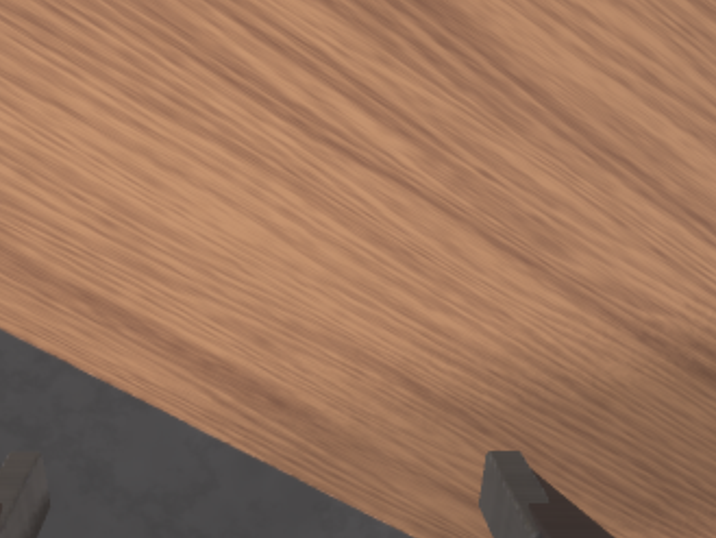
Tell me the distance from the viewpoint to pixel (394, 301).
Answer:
22.7 centimetres
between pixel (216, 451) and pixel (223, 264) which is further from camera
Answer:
pixel (216, 451)
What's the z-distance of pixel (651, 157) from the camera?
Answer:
22.5 centimetres
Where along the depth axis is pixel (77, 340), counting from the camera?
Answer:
21.1 centimetres
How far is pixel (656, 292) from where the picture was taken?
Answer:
24.3 centimetres
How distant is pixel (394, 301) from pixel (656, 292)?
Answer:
9.2 centimetres
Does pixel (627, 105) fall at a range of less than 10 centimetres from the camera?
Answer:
no
